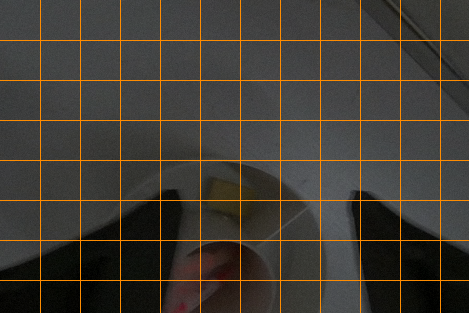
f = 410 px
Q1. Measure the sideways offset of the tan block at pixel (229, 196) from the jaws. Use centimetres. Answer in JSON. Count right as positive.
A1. {"right_cm": -3.3}

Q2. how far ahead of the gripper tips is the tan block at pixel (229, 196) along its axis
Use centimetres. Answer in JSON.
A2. {"estimate_cm": 8.6}

